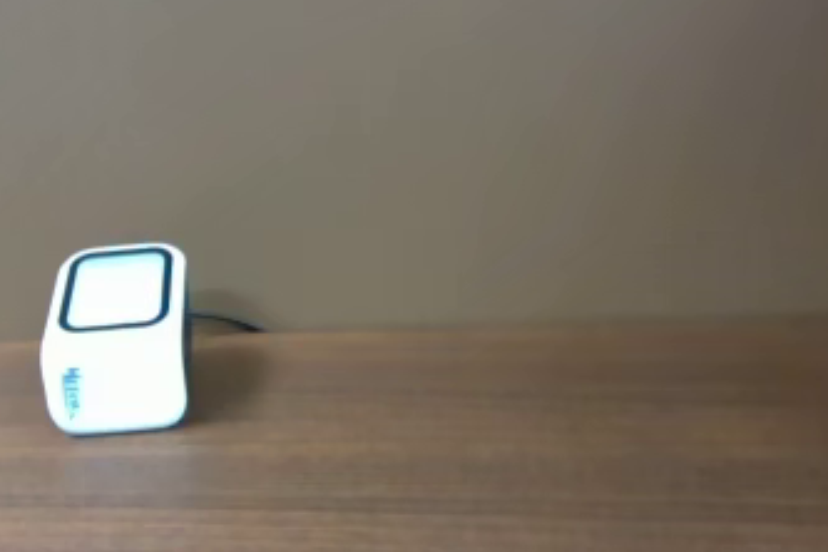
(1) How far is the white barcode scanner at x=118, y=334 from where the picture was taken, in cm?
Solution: About 50.8 cm.
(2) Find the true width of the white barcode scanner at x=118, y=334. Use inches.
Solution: About 3.7 in.
